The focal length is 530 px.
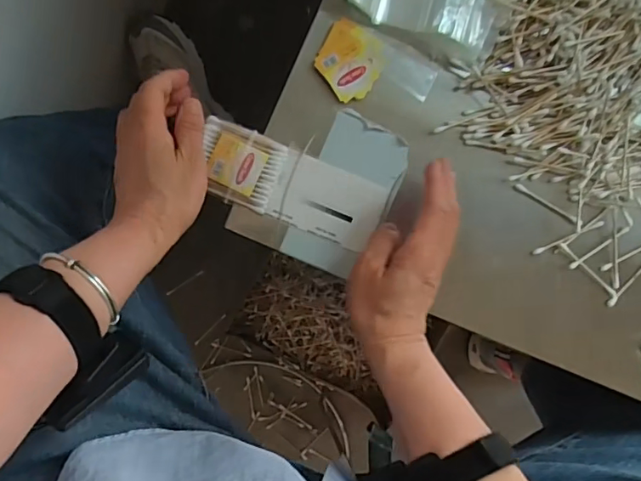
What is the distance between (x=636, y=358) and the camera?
48.6cm

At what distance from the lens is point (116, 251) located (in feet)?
1.160

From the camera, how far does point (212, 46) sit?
0.955 meters

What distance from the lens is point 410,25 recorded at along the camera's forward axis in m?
0.453

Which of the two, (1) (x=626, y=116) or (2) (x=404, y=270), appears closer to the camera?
(2) (x=404, y=270)

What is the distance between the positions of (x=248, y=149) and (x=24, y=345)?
9.03 inches

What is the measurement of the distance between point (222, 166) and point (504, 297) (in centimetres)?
28.2

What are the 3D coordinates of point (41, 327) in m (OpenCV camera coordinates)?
(-0.161, 0.050, 0.306)

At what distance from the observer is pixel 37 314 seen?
309 mm

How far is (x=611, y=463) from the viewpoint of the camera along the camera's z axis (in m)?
0.472

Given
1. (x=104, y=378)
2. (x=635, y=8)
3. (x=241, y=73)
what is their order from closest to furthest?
(x=104, y=378) < (x=635, y=8) < (x=241, y=73)

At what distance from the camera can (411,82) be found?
0.472 metres

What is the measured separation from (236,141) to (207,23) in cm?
59.1

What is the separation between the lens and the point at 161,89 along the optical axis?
0.399 metres

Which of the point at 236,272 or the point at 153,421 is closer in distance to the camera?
the point at 153,421

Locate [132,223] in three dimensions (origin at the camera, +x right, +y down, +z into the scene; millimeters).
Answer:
(-131, -12, 369)

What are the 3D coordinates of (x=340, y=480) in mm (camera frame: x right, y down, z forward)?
(14, 170, 377)

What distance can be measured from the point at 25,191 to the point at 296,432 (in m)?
0.628

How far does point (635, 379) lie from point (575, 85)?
27.1 centimetres

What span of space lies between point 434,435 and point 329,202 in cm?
21.0

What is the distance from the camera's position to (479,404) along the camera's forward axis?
933mm

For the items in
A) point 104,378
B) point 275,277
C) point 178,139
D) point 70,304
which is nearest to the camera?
point 70,304

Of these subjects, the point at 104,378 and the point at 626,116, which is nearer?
the point at 104,378
